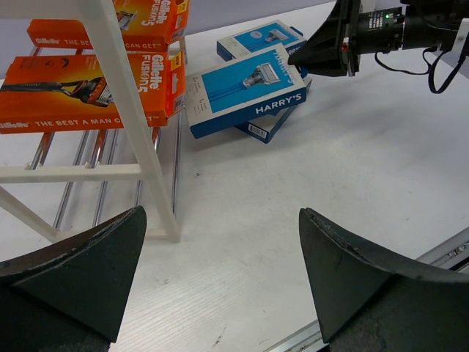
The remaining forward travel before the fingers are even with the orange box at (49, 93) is 0.180 metres.
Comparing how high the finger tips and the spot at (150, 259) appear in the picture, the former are higher.
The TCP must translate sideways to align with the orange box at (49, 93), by 0.195 metres left.
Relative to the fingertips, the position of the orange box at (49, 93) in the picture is higher.
